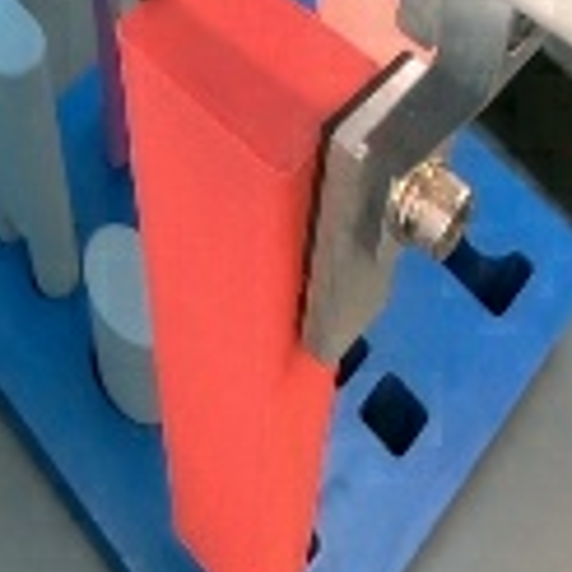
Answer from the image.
Query: I'm wondering how far the surface at 532,309 is from the surface at 141,151.
A. 0.38 metres B. 0.16 metres C. 0.10 metres D. 0.25 metres
Result: D
Query: Distance of the surface at 211,565 from the lens?
A. 0.23 metres B. 0.11 metres
Result: A
Query: Estimate the distance that separates the surface at 123,332 and the surface at 197,151.
A. 0.14 metres B. 0.62 metres C. 1.32 metres D. 0.29 metres
Result: A
Query: Is the surface at 141,151 less than 0.2 metres from the camera?
A. Yes B. No
Result: A
